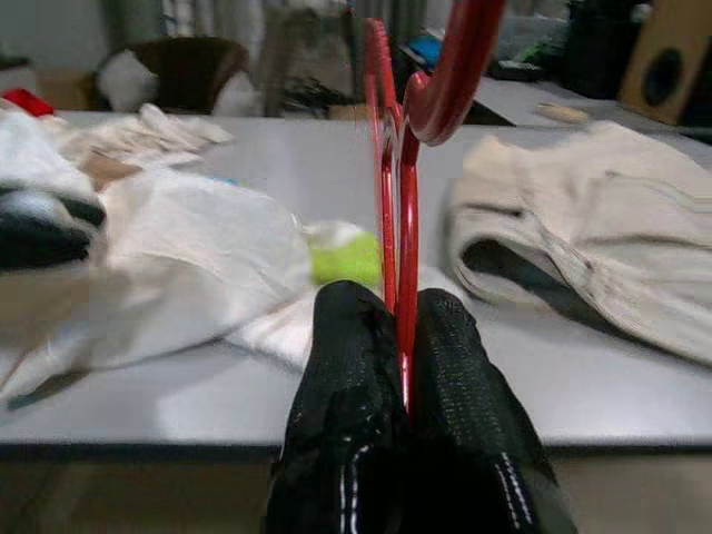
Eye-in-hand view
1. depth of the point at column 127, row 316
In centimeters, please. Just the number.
25.7
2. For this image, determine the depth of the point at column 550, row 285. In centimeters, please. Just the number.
36.0
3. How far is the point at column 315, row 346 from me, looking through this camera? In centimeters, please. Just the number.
7.2
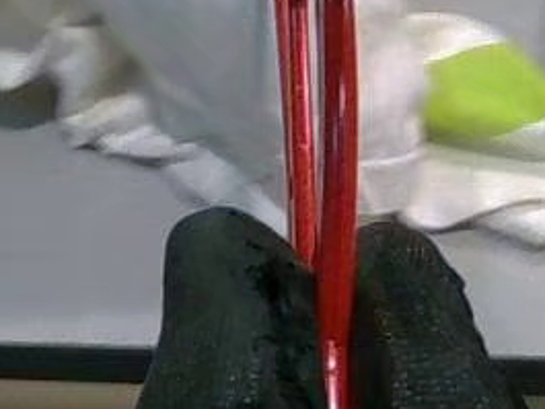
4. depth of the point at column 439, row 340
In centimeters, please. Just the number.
6.9
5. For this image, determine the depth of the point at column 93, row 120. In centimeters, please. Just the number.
32.6
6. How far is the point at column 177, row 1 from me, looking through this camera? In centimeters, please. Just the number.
25.4
